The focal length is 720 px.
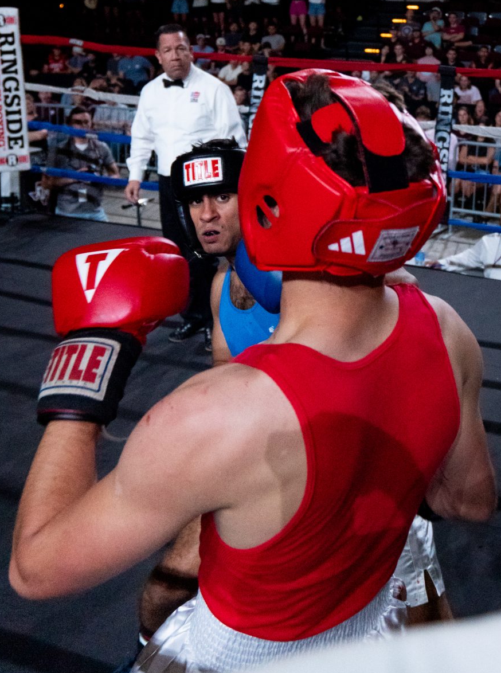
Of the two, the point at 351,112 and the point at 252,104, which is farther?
the point at 252,104

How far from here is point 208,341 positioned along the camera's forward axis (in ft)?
10.4

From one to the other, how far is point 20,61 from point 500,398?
3.37 meters

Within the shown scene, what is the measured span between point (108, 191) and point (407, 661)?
678 cm

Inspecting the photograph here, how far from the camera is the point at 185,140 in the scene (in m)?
3.49

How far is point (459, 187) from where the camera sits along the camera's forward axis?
5.52 metres

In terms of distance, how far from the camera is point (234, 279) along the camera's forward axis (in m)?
1.72

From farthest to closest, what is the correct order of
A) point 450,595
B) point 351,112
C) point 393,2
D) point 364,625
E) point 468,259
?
point 393,2 > point 468,259 > point 450,595 > point 364,625 > point 351,112

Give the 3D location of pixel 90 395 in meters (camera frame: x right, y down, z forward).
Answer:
(-0.17, 0.06, 0.77)

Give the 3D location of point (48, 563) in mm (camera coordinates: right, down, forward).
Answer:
(-202, 228, 717)

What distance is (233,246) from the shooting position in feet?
6.19

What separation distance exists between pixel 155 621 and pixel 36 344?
6.27 ft

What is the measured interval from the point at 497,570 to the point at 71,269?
4.75ft

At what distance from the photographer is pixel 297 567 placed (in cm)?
77

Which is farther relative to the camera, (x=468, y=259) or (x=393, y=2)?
(x=393, y=2)

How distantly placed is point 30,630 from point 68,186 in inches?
144

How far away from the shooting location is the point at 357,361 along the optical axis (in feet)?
2.49

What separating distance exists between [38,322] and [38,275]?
0.59 m

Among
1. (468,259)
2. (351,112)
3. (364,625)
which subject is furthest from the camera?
(468,259)

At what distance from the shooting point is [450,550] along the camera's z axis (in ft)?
6.43

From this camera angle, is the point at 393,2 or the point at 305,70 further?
the point at 393,2

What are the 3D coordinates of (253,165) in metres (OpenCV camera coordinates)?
(0.00, -0.18, 0.77)

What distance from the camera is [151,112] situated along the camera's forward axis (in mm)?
3583
